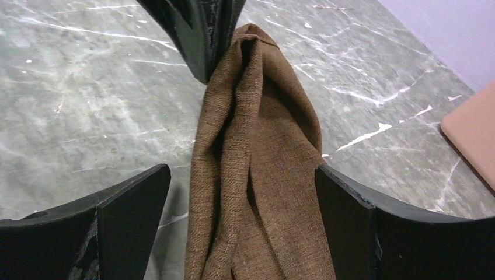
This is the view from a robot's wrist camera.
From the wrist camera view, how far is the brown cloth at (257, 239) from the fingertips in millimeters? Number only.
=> 48
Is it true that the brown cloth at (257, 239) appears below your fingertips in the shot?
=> yes
